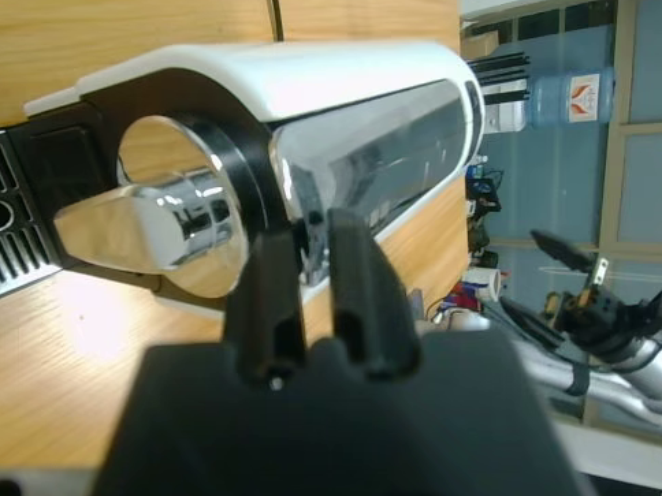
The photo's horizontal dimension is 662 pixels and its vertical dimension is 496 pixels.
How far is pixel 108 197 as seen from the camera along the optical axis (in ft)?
0.398

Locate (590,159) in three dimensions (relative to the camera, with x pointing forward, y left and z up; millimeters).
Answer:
(2618, -1626, 559)

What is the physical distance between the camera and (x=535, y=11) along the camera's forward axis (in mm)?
2439

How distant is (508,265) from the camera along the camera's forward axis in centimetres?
306.0

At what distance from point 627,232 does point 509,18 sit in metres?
1.529

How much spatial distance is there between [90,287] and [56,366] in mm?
56

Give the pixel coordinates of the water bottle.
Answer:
(573, 100)

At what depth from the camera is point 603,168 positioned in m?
2.596

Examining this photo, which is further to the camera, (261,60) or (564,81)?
(564,81)

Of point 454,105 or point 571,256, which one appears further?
point 571,256

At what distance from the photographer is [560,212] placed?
2806 mm

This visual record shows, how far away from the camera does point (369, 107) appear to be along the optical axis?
6.38 inches

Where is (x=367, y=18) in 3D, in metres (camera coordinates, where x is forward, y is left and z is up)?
(0.584, -0.052, 0.330)

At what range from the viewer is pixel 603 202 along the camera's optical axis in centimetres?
263.7

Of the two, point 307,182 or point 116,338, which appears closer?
point 307,182

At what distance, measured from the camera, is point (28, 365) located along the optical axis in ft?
0.824

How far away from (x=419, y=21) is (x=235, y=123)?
74.4cm

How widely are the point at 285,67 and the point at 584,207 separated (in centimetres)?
308.8
